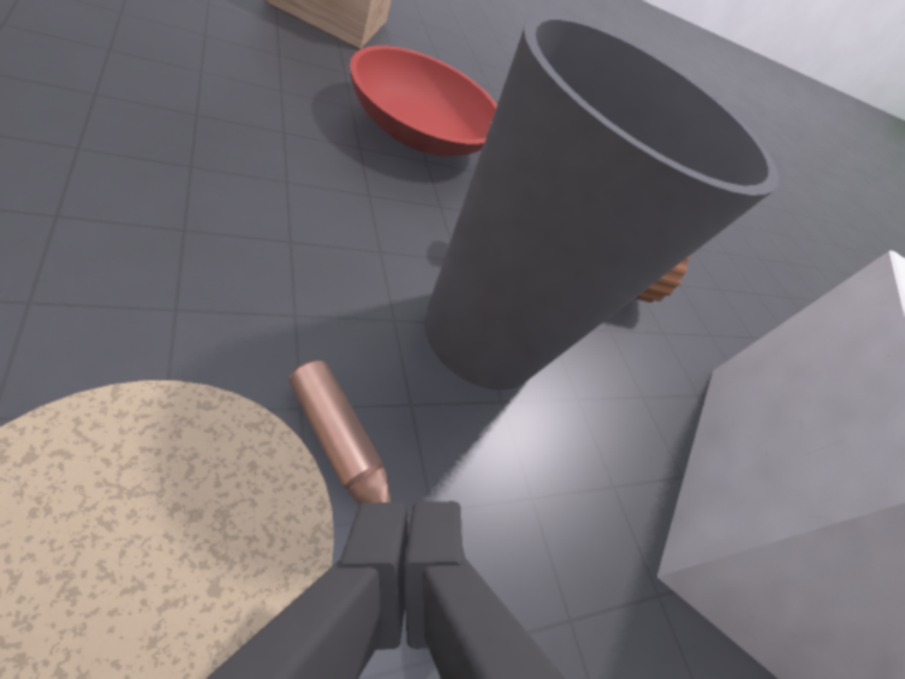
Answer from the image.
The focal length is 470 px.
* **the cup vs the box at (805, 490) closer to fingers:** the cup
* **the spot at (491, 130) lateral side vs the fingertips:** right
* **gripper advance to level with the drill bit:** 3.0 centimeters
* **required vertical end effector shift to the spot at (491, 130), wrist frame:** up: 9.5 centimeters
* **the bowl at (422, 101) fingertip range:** 25.6 centimeters
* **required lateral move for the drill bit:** left
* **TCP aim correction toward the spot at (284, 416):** left: 4.1 centimeters and up: 1.5 centimeters
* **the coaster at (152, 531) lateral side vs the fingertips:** left
